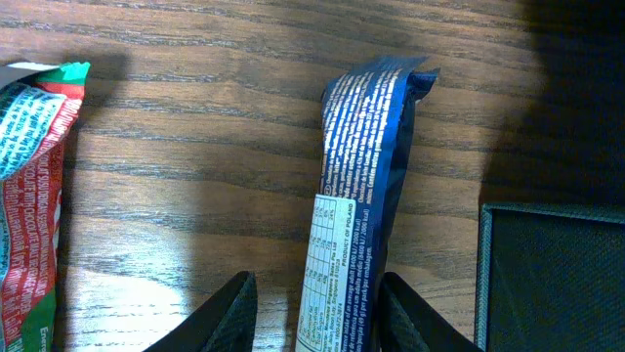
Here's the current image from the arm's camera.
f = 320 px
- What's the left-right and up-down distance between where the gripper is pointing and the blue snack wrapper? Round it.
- 2 cm right, 5 cm up.
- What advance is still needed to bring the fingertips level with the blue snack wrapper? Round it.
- 1 cm.
